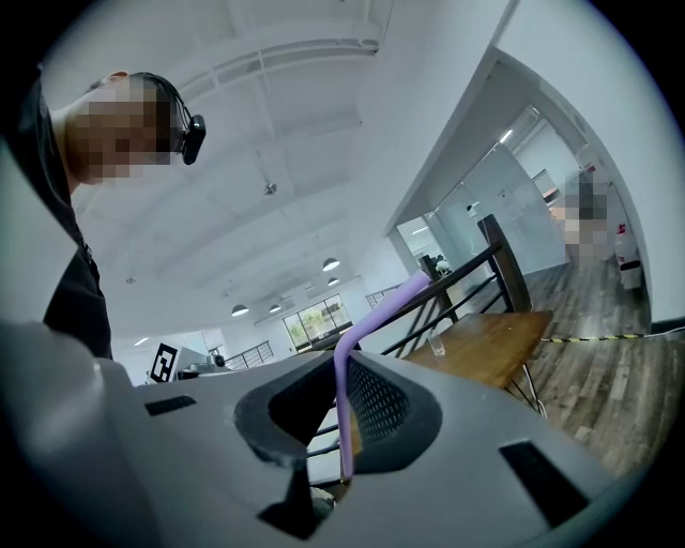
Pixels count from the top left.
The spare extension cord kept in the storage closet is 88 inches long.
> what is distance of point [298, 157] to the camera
Around 2.40 metres.
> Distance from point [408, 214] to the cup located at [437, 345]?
Around 3.65 metres.
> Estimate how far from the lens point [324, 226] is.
Around 5.00 metres.
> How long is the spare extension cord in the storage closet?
The spare extension cord is 88 inches long.
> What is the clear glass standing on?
The brown table
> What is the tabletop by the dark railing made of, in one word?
Wood
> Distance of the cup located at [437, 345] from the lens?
Around 0.72 metres.
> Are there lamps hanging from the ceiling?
Yes, several lamps hang from the ceiling.
